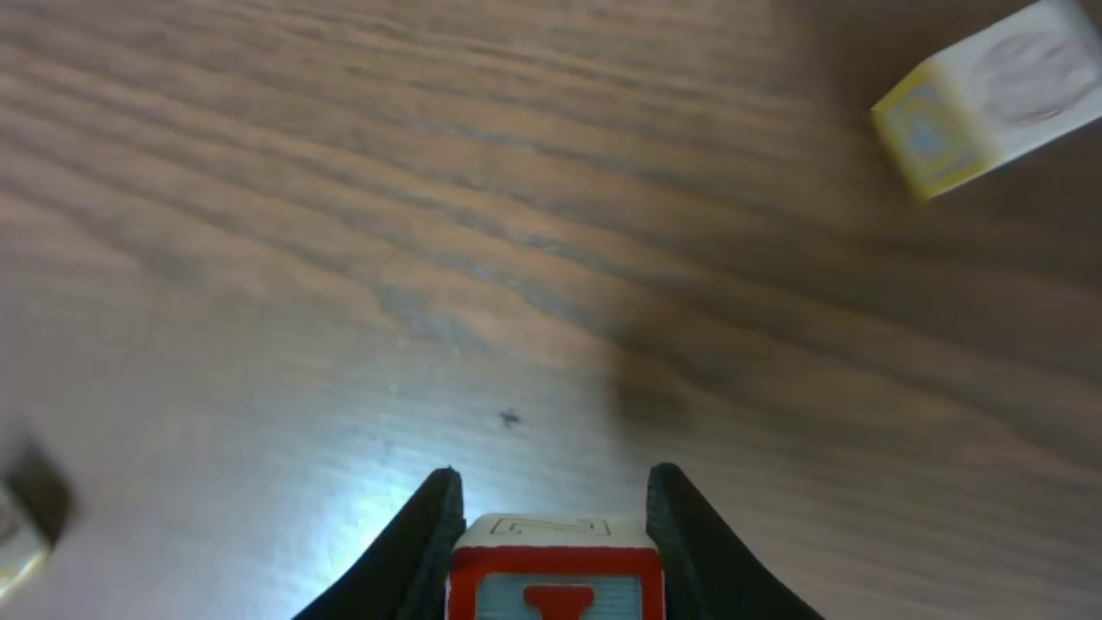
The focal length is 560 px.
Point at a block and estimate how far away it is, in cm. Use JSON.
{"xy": [1004, 92], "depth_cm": 12.5}
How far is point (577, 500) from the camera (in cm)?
15.8
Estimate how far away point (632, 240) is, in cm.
16.1
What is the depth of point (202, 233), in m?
0.177
